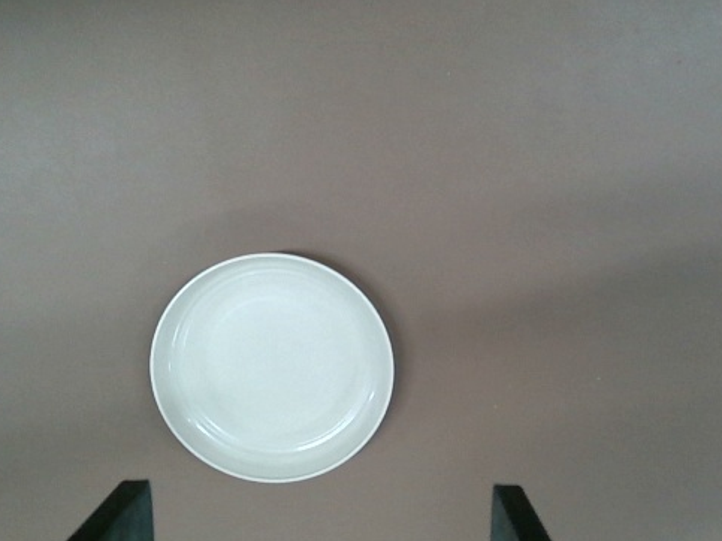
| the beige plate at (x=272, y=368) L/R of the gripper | Left. |
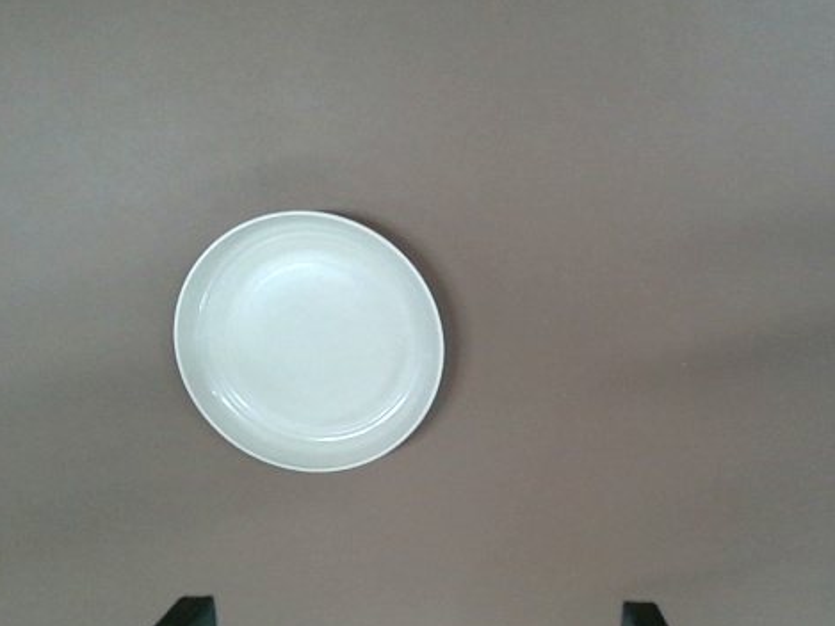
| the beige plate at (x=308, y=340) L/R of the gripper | Left. |
